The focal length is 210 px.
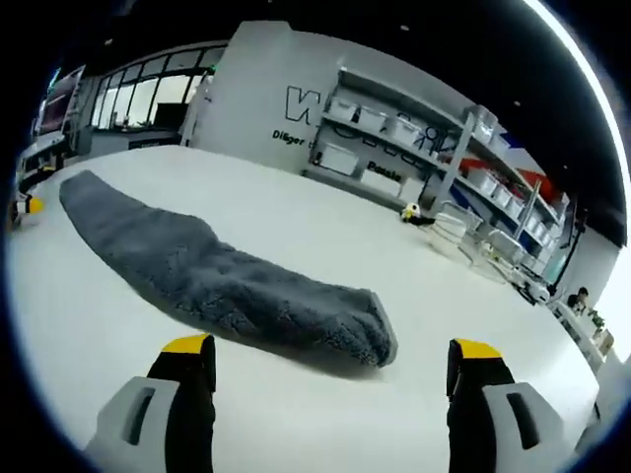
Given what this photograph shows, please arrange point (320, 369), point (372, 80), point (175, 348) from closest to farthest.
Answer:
point (175, 348) → point (320, 369) → point (372, 80)

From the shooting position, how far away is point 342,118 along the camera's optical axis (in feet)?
6.03

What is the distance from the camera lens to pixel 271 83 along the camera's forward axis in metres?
2.03

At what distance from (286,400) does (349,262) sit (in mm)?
265

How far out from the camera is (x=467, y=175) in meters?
2.30

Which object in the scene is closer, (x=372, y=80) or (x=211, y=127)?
(x=372, y=80)

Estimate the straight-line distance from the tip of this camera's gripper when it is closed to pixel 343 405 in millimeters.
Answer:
78

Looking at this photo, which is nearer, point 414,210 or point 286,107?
point 414,210

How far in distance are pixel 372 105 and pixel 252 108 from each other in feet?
5.06

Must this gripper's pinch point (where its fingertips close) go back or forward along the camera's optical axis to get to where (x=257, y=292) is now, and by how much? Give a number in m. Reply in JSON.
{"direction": "forward", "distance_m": 0.043}

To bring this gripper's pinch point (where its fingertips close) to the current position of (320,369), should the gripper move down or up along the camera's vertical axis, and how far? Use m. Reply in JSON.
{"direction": "down", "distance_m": 0.056}

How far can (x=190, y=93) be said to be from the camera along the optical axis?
7.948 feet

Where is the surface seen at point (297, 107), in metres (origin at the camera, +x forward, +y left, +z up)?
(2.219, 0.393, 1.768)

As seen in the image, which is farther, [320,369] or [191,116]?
[191,116]

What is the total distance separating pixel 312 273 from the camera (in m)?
0.30

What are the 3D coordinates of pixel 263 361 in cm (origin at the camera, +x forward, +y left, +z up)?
(15.5, 5.5, -9.9)

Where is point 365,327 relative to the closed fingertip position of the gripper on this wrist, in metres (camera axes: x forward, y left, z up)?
(0.048, -0.022, -0.017)

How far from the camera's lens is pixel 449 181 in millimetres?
1885

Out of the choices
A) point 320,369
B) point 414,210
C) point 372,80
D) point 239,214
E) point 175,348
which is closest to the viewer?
point 175,348

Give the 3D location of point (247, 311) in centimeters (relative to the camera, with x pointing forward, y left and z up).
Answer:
(16.3, 6.8, -5.6)

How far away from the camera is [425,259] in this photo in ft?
1.76

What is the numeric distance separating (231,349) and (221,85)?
10.508 feet

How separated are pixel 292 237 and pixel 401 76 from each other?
292.4 cm

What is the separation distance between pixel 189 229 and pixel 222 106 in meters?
2.92

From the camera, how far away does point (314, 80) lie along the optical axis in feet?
6.70

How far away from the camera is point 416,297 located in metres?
0.34

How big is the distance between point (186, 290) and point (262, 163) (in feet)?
9.07
